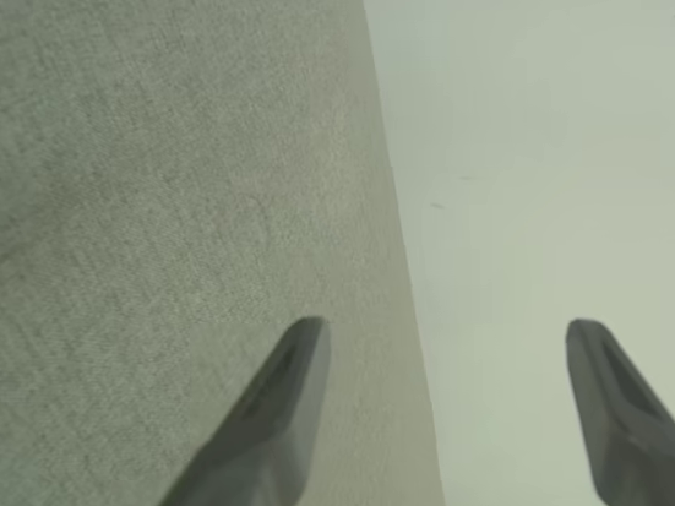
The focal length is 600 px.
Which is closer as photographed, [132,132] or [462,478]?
[132,132]

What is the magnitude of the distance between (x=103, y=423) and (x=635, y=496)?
0.131 meters

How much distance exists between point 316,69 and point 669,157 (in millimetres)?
451

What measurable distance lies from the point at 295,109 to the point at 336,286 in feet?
0.276

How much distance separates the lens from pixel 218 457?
79mm

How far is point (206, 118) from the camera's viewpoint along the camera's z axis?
0.651ft

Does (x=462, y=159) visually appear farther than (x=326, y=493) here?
Yes

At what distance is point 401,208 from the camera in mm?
677

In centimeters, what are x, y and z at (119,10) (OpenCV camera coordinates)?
(-5.5, -6.2, 16.7)

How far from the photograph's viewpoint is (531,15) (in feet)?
1.813

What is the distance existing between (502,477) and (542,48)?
617 mm

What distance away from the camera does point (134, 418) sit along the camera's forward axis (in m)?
0.166

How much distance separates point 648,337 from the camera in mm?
668

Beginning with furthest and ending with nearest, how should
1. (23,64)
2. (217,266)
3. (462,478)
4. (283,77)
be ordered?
(462,478) → (283,77) → (217,266) → (23,64)

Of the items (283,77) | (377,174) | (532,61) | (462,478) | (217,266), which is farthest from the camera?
(462,478)

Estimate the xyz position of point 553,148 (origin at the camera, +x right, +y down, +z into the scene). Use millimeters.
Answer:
(226, -110, 605)

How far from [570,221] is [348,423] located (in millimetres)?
437

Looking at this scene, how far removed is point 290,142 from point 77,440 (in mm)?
146

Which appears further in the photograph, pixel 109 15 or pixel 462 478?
pixel 462 478

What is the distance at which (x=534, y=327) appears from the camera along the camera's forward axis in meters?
0.711

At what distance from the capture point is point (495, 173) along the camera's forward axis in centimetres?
63.3

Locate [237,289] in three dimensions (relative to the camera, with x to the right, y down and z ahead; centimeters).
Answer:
(-3.4, 1.3, 21.0)

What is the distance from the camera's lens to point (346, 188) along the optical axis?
320 millimetres
